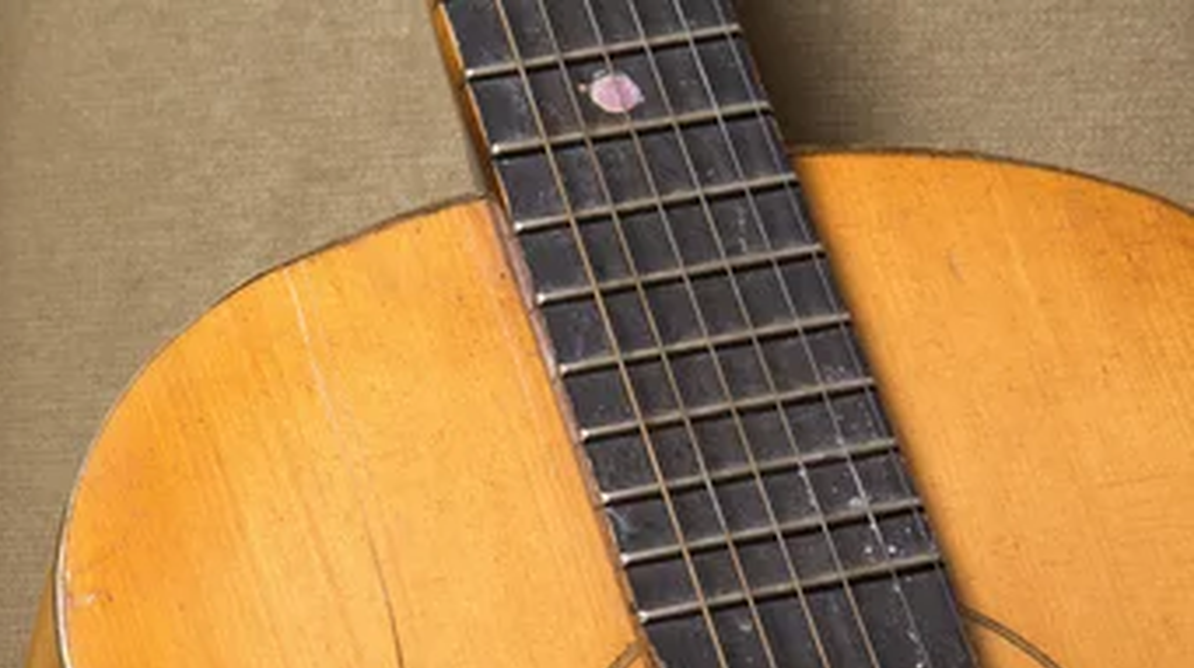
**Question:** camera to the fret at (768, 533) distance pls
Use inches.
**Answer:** Looks like 25.9 in.

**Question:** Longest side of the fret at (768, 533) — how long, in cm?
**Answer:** Best guess, 5.7 cm.

